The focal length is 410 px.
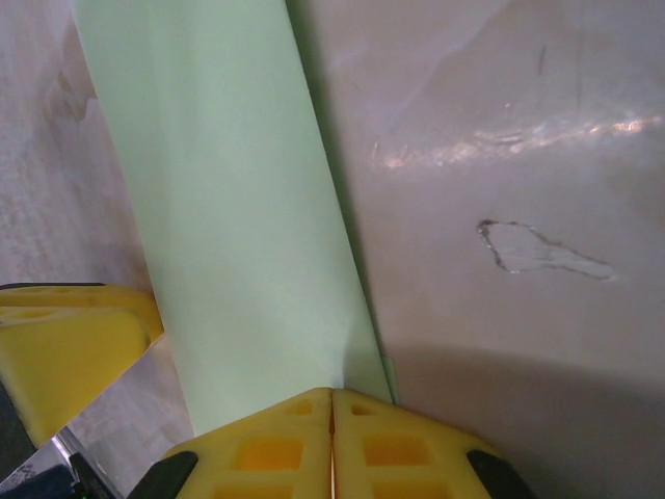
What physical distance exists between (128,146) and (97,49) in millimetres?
31

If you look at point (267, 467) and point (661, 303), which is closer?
point (661, 303)

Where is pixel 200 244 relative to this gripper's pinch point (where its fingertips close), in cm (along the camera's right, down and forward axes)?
(-3.8, -3.8, 2.2)

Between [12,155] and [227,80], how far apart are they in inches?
9.76

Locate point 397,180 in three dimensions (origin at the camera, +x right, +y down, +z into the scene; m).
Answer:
(0.010, -0.012, 0.066)

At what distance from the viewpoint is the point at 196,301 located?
128mm

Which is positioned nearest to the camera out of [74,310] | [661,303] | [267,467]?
[661,303]

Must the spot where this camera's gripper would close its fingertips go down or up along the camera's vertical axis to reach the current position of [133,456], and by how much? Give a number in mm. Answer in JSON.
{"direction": "down", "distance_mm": 97}

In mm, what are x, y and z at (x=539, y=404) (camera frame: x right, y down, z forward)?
(30, 22, 60)

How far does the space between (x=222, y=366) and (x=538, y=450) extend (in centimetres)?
9.3

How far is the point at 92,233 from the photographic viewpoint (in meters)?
0.18

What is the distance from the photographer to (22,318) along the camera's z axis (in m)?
0.12

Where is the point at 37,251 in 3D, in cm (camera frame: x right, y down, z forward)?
(-21.1, -0.2, 29.0)

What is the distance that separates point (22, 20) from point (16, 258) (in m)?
0.27

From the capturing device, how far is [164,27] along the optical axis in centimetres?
9.7

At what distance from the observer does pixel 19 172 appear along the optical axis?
25.8cm

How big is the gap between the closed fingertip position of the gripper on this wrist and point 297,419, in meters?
0.02

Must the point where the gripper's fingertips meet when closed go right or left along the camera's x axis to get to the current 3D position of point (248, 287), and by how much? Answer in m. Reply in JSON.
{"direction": "left", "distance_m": 0.022}

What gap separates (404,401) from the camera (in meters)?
0.08

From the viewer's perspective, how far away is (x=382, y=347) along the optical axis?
0.08m

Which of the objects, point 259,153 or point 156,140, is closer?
point 259,153

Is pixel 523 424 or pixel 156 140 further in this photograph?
pixel 156 140

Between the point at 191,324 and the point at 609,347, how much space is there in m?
0.12

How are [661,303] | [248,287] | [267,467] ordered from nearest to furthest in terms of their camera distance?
1. [661,303]
2. [267,467]
3. [248,287]

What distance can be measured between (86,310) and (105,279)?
0.245ft

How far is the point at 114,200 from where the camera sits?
154mm

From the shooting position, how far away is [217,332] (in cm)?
12.3
